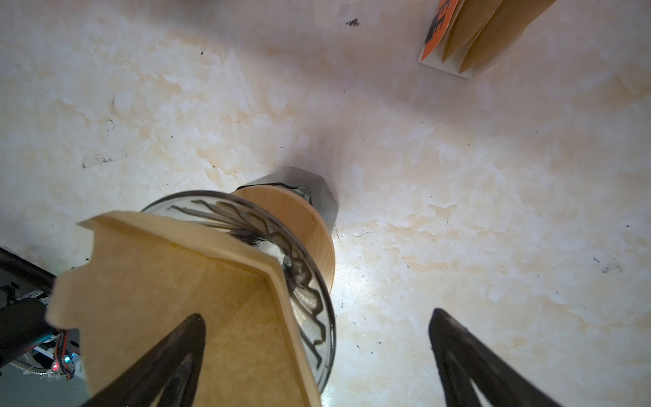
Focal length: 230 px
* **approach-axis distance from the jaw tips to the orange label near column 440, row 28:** 0.16m
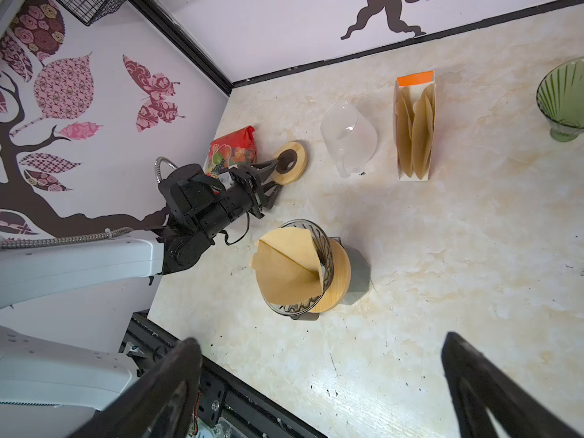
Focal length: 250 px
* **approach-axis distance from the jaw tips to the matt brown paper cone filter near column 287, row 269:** 0.20m
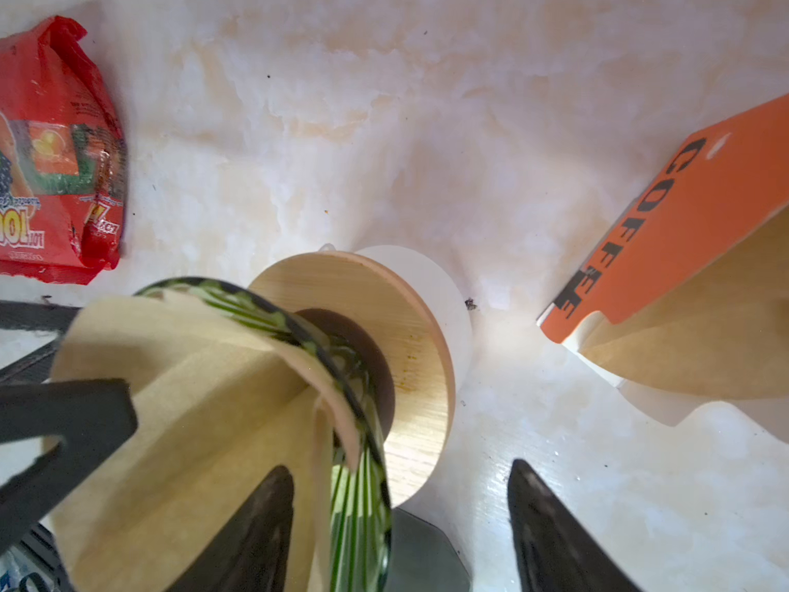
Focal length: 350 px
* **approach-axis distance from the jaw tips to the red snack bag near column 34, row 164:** 0.21m
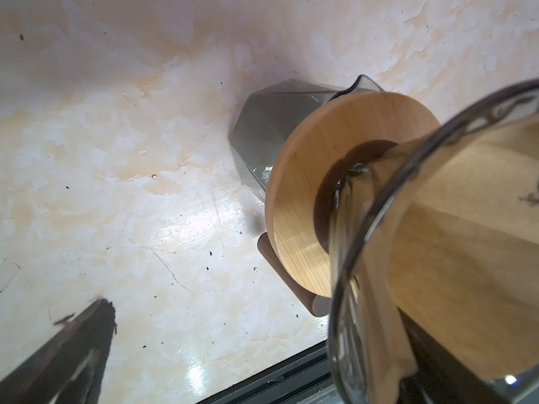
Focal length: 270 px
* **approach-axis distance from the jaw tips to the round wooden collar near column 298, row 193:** 0.04m
